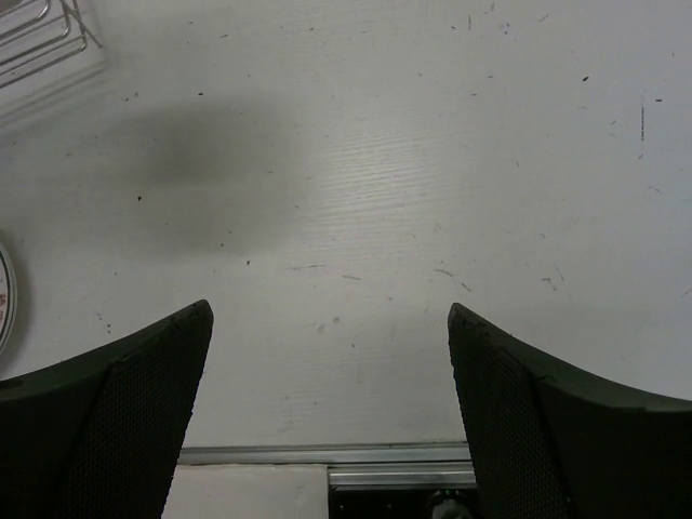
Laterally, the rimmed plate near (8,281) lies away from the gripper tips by 0.324 m left.
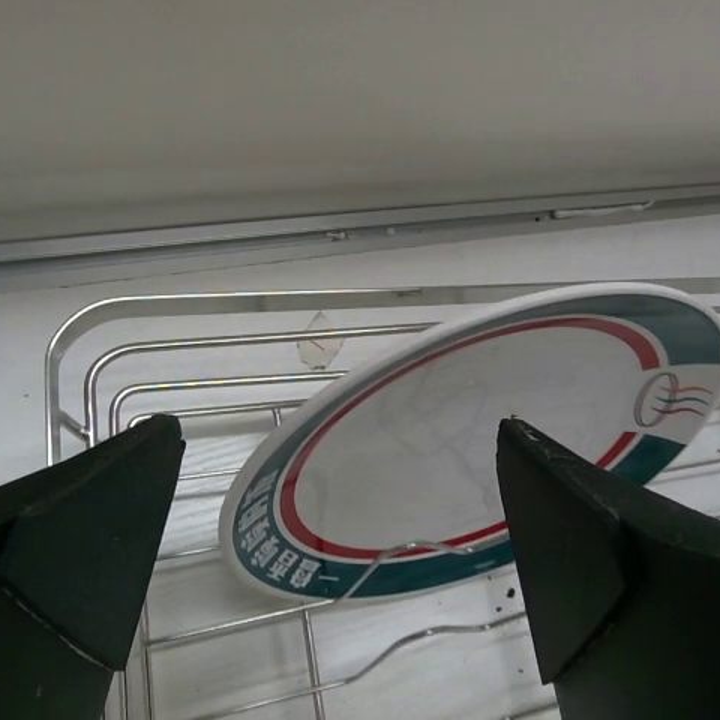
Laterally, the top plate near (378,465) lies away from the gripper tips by 0.013 m right.
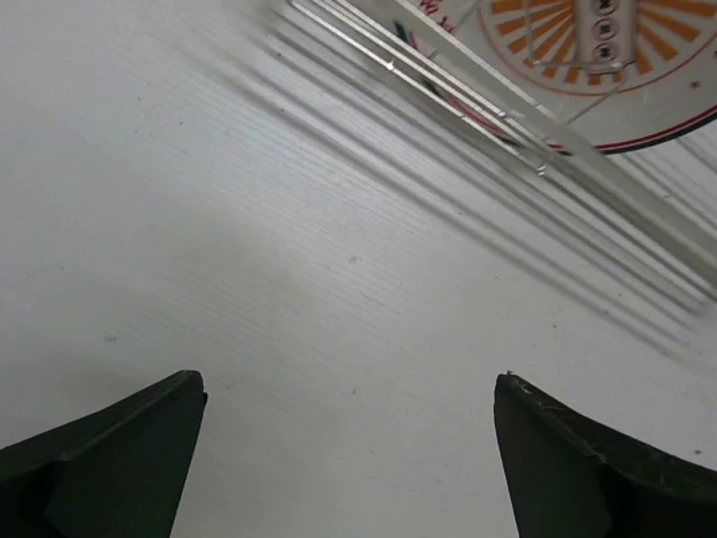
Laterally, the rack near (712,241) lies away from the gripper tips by 0.265 m right.
